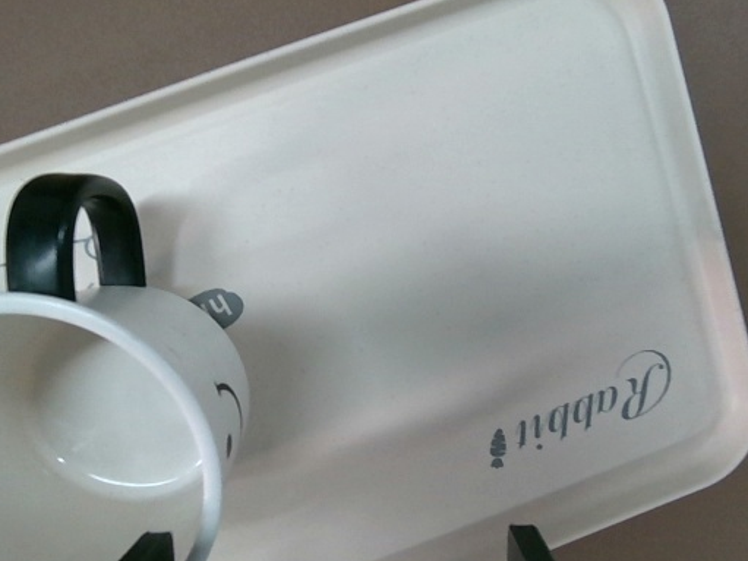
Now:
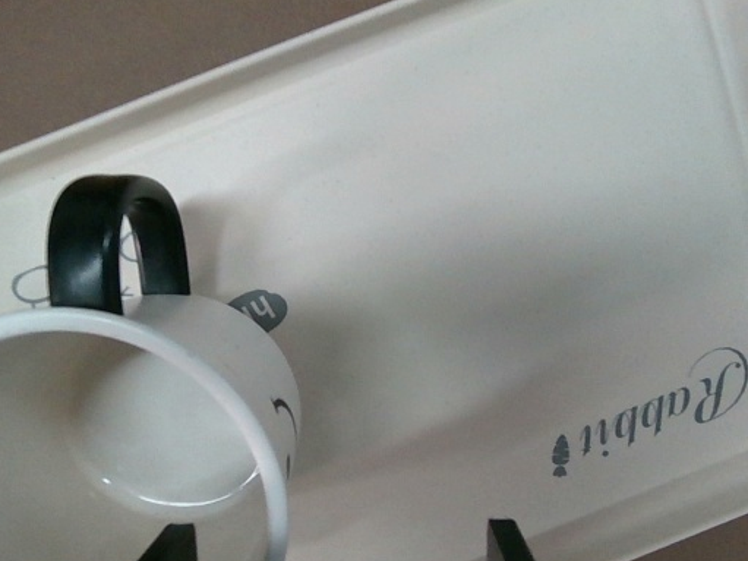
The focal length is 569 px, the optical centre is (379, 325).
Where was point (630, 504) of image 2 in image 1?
[562, 494]
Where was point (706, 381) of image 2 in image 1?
[632, 381]
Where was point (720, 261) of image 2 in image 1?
[645, 270]
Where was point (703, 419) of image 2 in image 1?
[629, 416]
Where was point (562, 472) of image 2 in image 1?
[499, 463]
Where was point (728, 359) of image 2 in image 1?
[652, 361]
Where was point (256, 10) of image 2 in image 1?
[218, 29]
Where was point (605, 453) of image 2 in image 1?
[539, 446]
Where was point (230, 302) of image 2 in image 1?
[190, 298]
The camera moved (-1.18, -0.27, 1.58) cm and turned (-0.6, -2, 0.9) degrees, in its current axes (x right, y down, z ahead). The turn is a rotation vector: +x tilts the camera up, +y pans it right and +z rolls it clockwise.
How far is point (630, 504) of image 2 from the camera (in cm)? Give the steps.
In image 1: (562, 494)
Lens distortion: small
Without the rotation = (562, 494) rotated by (0.6, 2, -0.9) degrees = (586, 486)
Shift in x = 586 - 630 = -44 px
Pixels from centre = 586 - 379 = 207 px
Depth = (focal length × move right - pixels from centre × move ahead) / shift = (569 × (-1.18) - 207 × 1.58) / (-44) = (-671.42 - 327.06) / (-44) = -998.48 / (-44) = 22.7 cm
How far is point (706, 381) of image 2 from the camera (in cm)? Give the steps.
In image 1: (632, 381)
Lens distortion: small
Without the rotation = (632, 381) rotated by (0.6, 2, -0.9) degrees = (657, 372)
Shift in x = 657 - 706 = -49 px
Pixels from centre = 657 - 379 = 278 px
Depth = (focal length × move right - pixels from centre × move ahead) / shift = (569 × (-1.18) - 278 × 1.58) / (-49) = (-671.42 - 439.24) / (-49) = -1110.66 / (-49) = 22.7 cm
